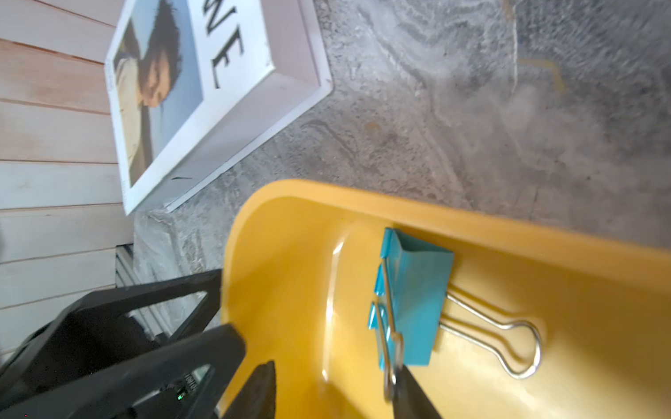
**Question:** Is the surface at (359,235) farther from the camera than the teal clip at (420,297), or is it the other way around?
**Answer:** The surface at (359,235).

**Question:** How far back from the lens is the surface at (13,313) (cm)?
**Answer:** 44.3 cm.

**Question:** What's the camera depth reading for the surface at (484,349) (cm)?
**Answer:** 12.1 cm.

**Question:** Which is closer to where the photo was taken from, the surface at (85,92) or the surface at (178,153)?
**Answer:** The surface at (178,153).

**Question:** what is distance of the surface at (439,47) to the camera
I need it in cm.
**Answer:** 12.6 cm.

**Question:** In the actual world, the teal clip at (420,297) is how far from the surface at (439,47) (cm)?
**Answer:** 9.8 cm.

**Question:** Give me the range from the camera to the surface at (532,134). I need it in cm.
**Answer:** 10.8 cm.

